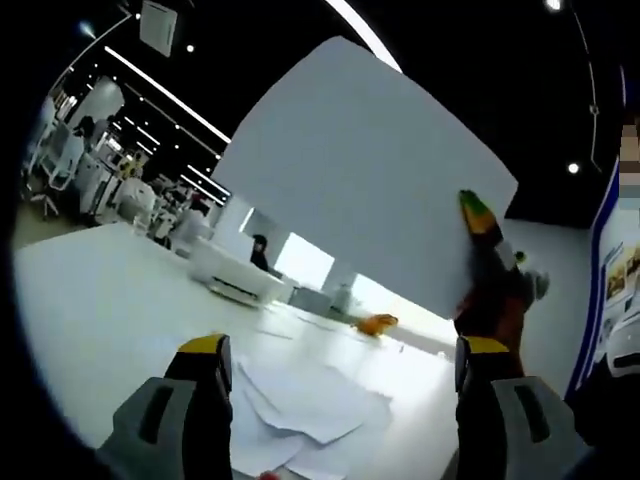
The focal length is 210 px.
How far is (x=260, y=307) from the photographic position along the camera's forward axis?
813mm

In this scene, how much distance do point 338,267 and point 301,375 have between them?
3142 millimetres

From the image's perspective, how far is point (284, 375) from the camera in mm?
338

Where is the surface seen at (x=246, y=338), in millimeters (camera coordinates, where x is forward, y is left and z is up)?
(430, 218, -234)

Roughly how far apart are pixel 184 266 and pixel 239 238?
369 mm

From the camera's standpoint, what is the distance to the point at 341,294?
2.568m

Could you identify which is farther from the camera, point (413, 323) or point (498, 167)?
point (413, 323)

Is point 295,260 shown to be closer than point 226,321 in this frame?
No

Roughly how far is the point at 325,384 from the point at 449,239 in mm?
382

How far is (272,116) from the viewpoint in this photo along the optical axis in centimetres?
17.0

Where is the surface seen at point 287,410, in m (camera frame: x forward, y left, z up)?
(0.222, 0.072, -0.243)

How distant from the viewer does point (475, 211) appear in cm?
18.1

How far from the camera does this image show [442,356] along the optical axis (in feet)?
4.570

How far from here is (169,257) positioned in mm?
667

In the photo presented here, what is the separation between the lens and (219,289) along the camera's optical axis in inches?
26.16

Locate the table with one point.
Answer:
(90,300)

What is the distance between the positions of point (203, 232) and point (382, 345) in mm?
2231

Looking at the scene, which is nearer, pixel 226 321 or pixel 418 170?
pixel 418 170
